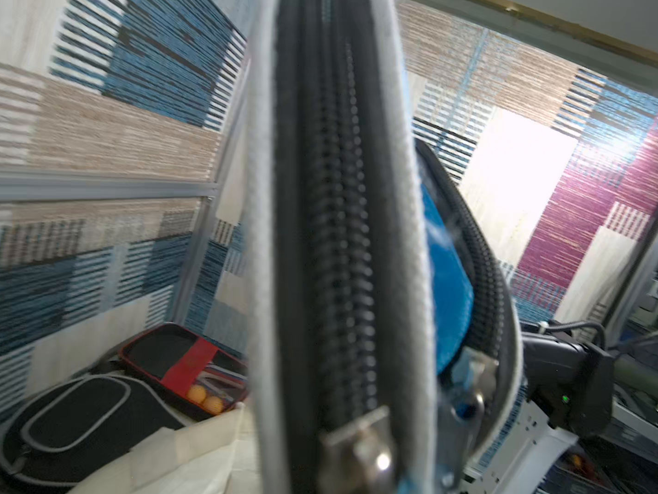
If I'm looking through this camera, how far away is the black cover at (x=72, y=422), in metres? 0.525
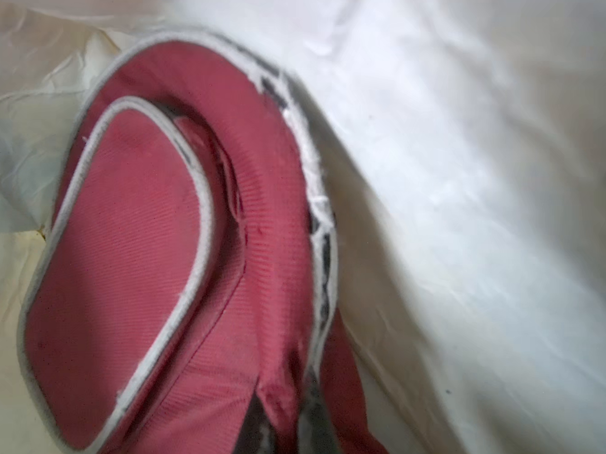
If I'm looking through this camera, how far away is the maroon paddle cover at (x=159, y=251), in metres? 0.123
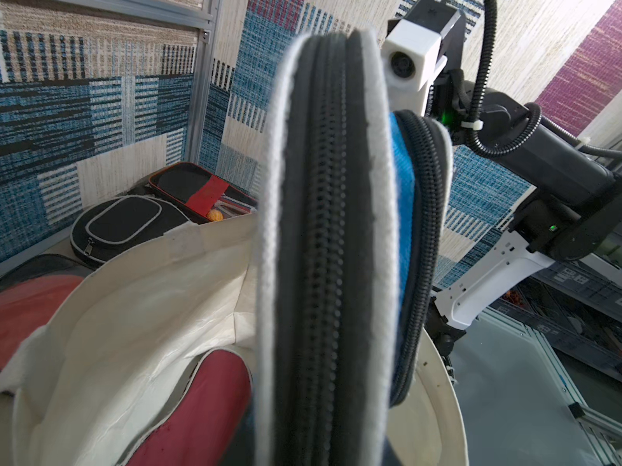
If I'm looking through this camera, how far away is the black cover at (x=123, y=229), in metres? 0.492
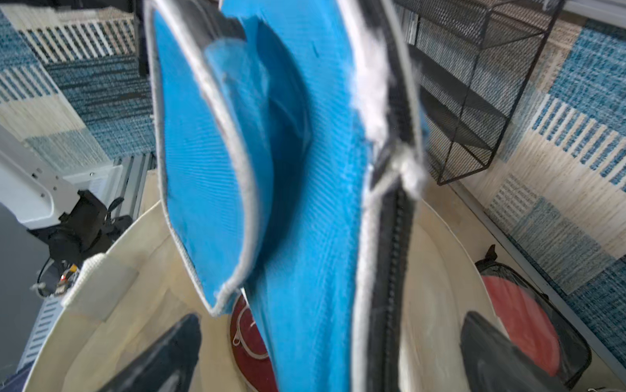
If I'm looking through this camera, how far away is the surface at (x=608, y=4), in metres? 0.282
